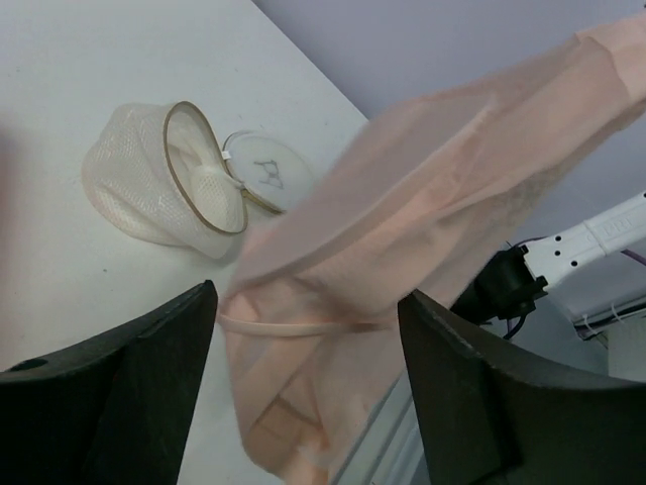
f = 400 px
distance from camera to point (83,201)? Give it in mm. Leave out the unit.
417
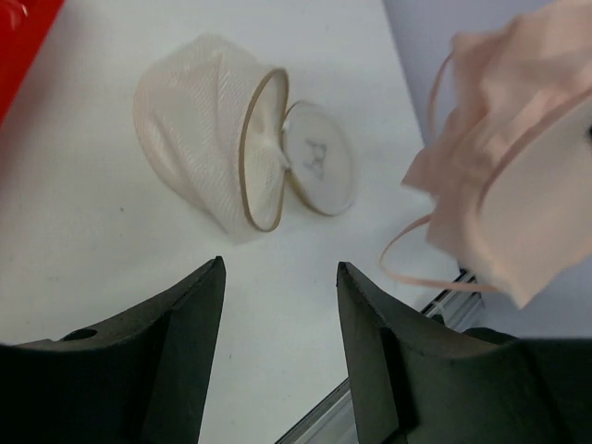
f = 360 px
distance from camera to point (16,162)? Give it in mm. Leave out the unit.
275
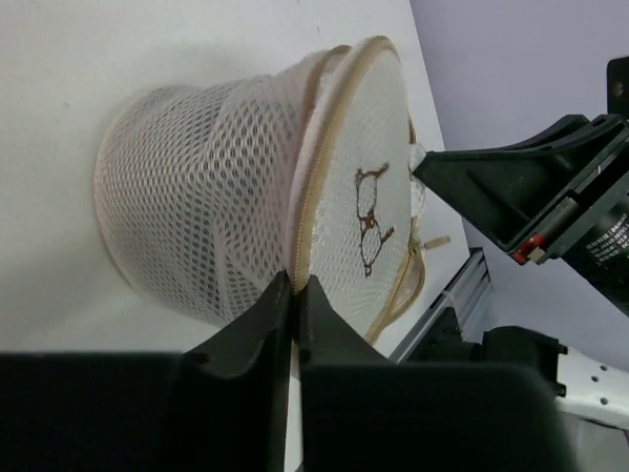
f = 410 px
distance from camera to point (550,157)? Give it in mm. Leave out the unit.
240
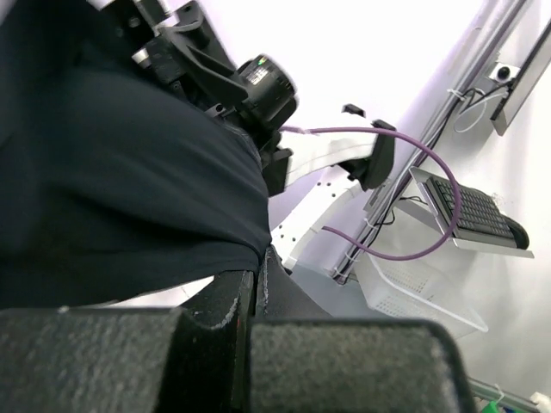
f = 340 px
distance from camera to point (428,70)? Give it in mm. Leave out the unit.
748
